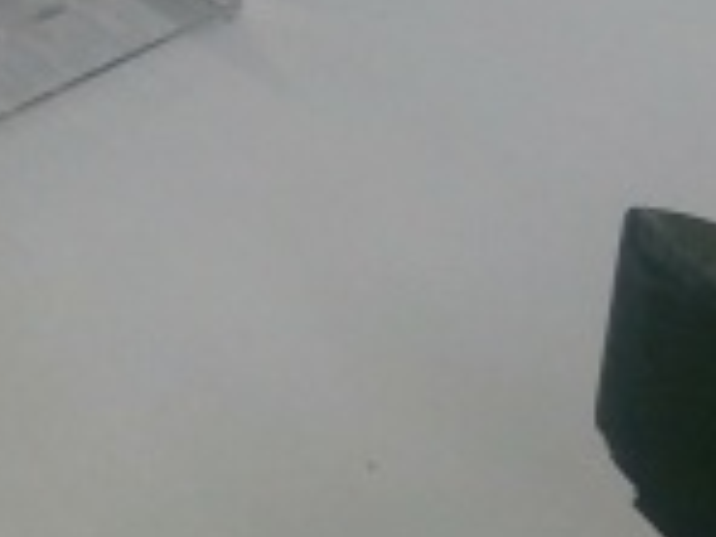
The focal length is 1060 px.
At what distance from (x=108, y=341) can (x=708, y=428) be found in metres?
0.17

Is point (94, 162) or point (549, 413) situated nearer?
point (549, 413)

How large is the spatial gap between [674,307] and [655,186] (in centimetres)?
20.5

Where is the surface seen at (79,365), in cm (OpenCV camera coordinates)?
(-6.4, 2.2, 23.4)

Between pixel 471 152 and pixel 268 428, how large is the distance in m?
0.11

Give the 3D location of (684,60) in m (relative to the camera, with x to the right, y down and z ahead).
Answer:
(0.096, -0.062, 0.334)

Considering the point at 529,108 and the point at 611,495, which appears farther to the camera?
the point at 529,108

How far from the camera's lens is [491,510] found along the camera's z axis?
21.6 centimetres

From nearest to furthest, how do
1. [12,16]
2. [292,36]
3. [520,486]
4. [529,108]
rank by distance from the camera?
1. [520,486]
2. [12,16]
3. [529,108]
4. [292,36]

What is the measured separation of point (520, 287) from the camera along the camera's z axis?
26.1cm

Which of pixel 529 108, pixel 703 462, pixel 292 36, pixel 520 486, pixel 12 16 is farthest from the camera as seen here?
pixel 292 36

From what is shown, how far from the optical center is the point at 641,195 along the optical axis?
0.29 m

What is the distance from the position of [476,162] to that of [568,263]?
43 millimetres

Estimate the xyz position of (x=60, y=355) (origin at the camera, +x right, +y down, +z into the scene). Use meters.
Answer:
(-0.069, 0.020, 0.236)

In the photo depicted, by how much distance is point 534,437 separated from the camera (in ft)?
0.75

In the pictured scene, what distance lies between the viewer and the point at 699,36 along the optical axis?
344 millimetres

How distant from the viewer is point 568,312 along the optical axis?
0.26 meters

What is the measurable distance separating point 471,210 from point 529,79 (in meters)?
0.06

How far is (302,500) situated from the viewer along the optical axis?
0.21m

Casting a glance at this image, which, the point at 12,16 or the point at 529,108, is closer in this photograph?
the point at 12,16

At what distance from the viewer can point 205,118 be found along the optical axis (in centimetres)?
30.2

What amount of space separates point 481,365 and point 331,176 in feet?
0.24

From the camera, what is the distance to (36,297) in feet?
0.81
